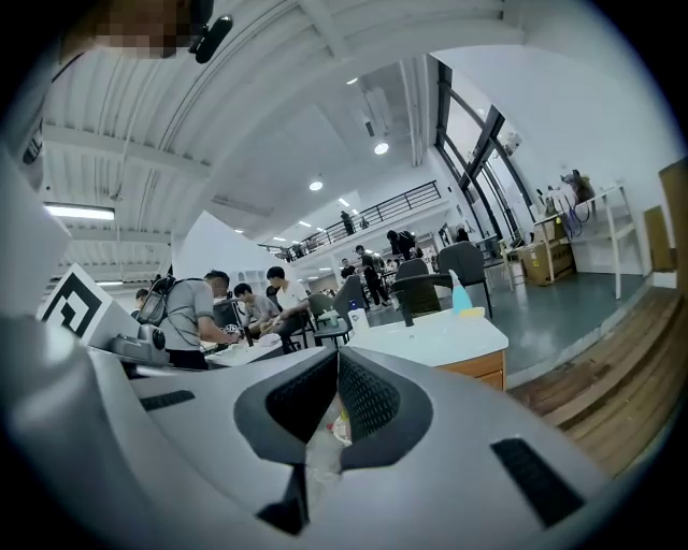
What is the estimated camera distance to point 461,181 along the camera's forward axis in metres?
3.890

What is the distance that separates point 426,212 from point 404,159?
242.5cm

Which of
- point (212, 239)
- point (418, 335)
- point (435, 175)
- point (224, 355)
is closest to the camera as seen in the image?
point (418, 335)

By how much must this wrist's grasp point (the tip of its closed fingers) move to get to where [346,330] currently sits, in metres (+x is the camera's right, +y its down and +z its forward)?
(0.046, 0.410, 1.084)

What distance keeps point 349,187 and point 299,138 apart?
9.631 feet

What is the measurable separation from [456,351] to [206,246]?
4192 millimetres

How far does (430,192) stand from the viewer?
5418mm

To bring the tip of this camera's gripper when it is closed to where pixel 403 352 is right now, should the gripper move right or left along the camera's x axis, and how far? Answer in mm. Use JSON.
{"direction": "right", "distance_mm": 218}

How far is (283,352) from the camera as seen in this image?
1.119m

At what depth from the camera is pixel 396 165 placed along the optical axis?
5.958 meters

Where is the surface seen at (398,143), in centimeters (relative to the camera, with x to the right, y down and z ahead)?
(208.0, -463.5, 490.1)

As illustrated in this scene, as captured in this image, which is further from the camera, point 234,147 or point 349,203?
point 349,203

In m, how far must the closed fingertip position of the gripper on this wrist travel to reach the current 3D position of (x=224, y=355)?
1.516

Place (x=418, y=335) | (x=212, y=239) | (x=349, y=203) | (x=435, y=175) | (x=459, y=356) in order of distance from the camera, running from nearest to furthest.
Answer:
(x=459, y=356)
(x=418, y=335)
(x=212, y=239)
(x=435, y=175)
(x=349, y=203)

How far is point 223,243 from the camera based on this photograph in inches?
135.49

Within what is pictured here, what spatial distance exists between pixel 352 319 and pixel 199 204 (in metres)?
2.466

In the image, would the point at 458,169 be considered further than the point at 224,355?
Yes

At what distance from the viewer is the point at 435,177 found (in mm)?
5137

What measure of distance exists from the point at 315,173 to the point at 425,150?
4.203m

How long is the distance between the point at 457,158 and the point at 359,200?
158.97 inches

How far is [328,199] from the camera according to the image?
6.674 meters

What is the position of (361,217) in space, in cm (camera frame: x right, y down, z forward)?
(83.7, -216.6, 653.6)

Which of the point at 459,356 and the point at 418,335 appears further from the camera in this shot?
the point at 418,335

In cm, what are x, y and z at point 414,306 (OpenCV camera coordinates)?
(48.1, 24.6, 100.6)

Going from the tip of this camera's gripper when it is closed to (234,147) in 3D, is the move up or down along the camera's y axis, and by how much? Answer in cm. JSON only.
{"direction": "up", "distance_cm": 126.8}

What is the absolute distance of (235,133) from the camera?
1175mm

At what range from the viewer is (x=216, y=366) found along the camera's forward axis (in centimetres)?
92.2
